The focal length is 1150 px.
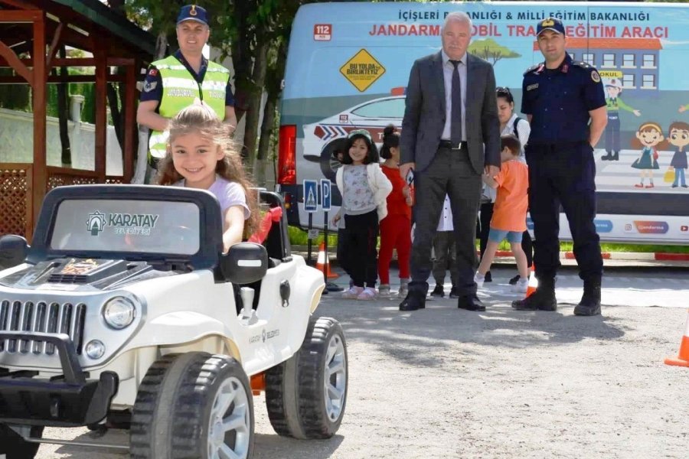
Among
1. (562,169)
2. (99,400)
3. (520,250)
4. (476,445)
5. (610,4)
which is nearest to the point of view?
(99,400)

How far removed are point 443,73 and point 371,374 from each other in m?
3.34

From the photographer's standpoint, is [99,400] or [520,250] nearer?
[99,400]

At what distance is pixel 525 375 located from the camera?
20.4ft

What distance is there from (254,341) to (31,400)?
3.34 feet

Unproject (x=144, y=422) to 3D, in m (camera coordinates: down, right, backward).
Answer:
(0.58, -0.60, -3.42)

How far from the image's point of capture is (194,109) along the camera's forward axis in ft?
14.9

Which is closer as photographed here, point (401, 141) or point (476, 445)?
point (476, 445)

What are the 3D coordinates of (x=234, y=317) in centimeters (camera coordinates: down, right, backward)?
(31, -39, -407)

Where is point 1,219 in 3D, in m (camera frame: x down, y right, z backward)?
(-0.13, -4.27, -14.27)

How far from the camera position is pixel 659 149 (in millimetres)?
12391

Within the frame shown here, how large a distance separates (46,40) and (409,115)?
24.7 feet

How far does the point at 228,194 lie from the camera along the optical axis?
4508 mm

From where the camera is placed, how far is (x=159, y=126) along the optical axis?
6219mm

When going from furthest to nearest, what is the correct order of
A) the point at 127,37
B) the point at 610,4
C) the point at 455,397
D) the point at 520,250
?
the point at 127,37 > the point at 610,4 > the point at 520,250 > the point at 455,397

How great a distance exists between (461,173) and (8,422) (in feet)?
18.7

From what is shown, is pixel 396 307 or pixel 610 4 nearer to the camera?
pixel 396 307

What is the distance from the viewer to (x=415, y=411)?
5.29 metres

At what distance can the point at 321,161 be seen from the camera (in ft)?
41.7

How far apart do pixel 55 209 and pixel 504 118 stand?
674cm

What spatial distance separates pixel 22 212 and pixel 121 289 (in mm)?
11091

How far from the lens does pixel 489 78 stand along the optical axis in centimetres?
884

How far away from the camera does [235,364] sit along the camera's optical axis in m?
3.72
